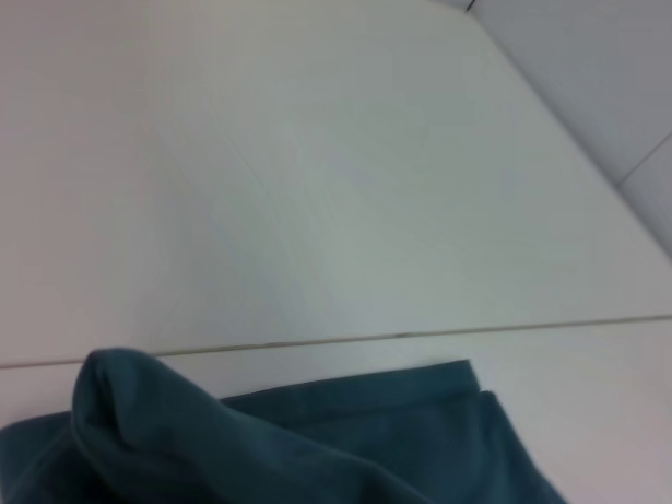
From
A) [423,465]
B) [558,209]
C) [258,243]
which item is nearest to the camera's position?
[423,465]

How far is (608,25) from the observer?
89.7cm

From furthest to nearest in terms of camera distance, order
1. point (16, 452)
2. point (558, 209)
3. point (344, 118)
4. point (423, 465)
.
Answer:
point (558, 209) > point (344, 118) > point (423, 465) > point (16, 452)

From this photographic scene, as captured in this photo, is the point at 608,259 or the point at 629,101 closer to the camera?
the point at 608,259

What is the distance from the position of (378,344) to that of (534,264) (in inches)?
10.15

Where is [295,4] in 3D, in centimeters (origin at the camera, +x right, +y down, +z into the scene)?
(-4.8, -29.2, 79.2)

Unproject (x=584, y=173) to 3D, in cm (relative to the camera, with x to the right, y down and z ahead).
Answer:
(32.9, -10.5, 89.4)

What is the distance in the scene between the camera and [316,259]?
507 mm

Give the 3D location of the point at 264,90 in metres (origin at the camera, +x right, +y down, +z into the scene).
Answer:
(-0.067, -0.154, 0.632)

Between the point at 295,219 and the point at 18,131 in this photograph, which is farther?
the point at 295,219

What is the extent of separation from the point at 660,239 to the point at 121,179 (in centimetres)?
67.8

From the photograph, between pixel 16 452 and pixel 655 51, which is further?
pixel 655 51

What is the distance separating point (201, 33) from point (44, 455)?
452 millimetres

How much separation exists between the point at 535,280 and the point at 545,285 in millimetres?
12

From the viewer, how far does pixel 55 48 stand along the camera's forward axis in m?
0.519

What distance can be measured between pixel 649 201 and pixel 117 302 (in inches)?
27.99

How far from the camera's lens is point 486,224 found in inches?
26.53

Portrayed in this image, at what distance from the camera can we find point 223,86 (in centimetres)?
60.1

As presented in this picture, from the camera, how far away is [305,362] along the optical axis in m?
0.434

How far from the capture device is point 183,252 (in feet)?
1.462

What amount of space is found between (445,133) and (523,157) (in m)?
0.127

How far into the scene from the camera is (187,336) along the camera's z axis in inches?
15.83

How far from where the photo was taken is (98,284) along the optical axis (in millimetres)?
396
